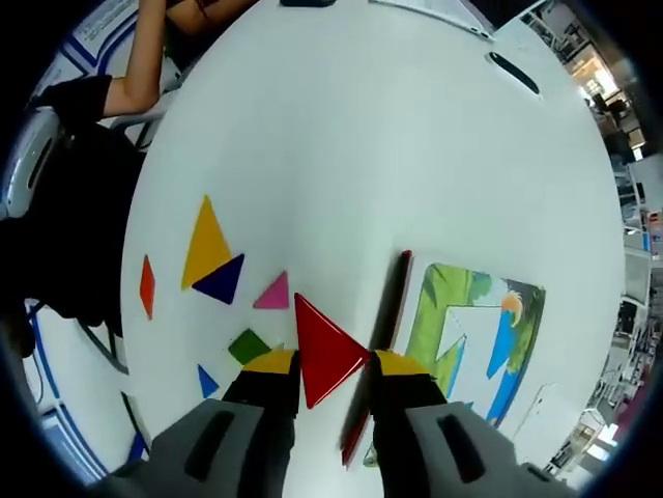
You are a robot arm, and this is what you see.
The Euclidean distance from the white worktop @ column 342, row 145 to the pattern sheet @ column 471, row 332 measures 18.6 cm.
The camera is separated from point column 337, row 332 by 11.4 cm.
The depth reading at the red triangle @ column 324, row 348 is 11.3 cm.
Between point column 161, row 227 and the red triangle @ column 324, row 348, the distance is 18.2 cm.
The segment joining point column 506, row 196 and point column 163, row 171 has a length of 35.3 cm.
